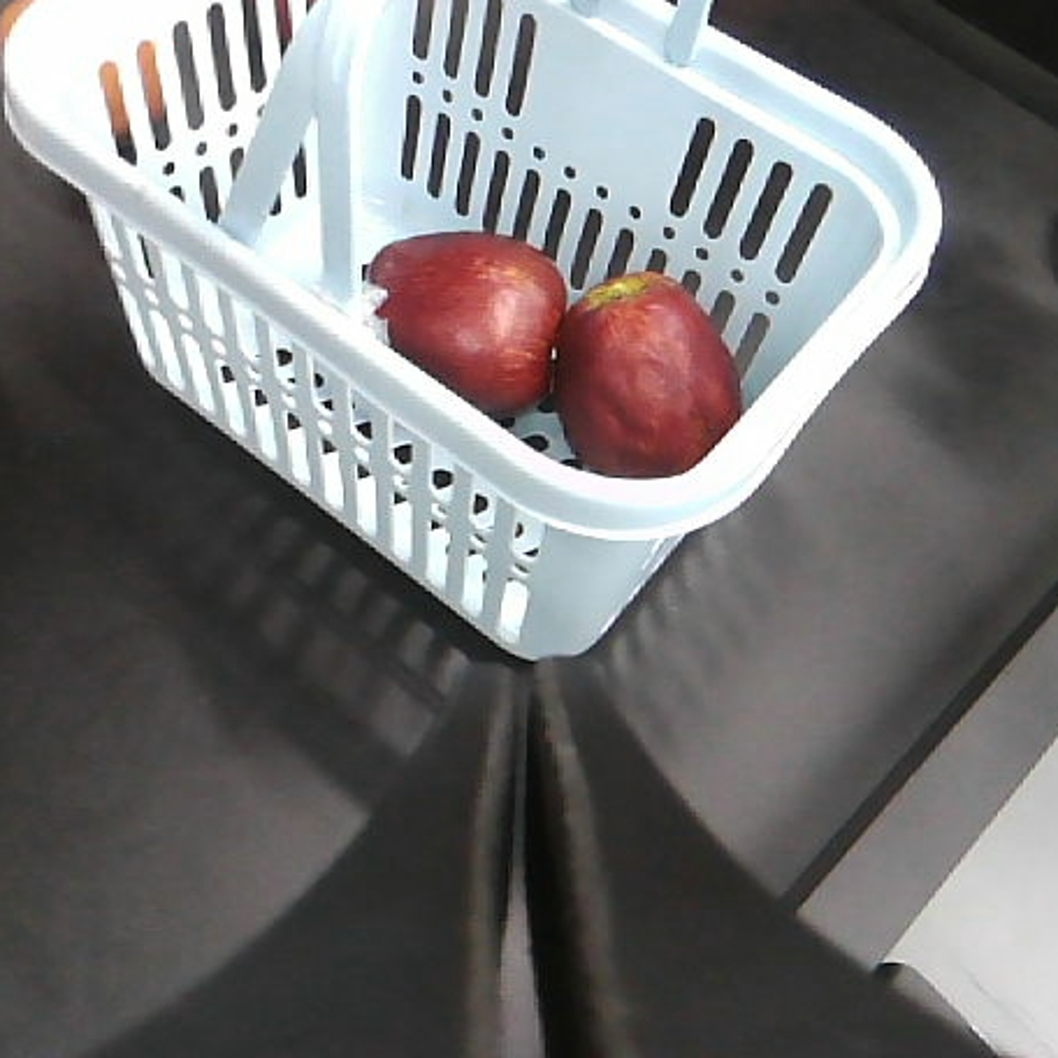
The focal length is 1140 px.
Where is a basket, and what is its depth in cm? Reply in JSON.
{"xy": [265, 112], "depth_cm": 28.9}
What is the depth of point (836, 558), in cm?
47.1
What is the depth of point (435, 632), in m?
0.429
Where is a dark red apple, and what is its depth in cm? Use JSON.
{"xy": [648, 397], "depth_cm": 42.1}
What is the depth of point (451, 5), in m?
0.455
